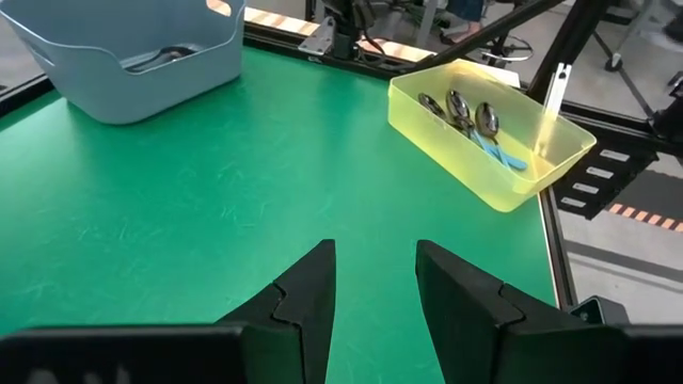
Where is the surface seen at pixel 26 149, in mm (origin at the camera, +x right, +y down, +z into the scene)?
(-386, -55, 414)

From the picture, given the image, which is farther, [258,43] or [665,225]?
[665,225]

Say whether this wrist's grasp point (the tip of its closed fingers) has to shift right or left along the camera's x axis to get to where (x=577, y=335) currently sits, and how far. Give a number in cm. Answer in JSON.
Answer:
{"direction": "right", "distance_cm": 1.9}

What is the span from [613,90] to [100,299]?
3.420m

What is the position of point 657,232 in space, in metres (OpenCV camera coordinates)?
(1.541, 0.181, 1.683)

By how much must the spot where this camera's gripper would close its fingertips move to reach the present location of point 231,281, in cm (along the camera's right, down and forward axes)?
(-12.0, 6.4, 22.3)

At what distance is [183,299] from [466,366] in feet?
0.995

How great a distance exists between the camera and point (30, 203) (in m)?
0.363

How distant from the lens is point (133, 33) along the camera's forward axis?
0.551 meters

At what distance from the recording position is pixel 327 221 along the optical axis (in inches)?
15.73

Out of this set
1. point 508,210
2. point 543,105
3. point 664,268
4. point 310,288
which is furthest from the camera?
point 664,268

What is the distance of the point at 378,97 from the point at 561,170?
0.304 metres

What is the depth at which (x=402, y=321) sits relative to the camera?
1.075 ft

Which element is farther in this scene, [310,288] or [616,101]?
[616,101]

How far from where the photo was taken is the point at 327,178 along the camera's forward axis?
0.447 meters

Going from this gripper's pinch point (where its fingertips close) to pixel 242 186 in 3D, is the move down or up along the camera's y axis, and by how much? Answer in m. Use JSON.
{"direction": "up", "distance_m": 0.030}

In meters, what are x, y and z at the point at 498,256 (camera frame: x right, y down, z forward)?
(0.178, 0.071, 0.397)

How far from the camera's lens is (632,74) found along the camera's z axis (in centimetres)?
287.8

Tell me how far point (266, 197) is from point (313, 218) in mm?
62

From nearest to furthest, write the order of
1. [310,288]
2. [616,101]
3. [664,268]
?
[310,288], [664,268], [616,101]

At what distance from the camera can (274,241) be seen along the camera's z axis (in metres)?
0.370

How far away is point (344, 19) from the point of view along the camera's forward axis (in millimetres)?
610

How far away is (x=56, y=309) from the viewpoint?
293mm

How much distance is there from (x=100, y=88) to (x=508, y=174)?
497mm

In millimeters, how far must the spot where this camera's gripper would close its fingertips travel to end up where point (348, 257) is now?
263

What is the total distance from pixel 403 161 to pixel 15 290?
43.9 centimetres

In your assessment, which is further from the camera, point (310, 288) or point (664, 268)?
point (664, 268)
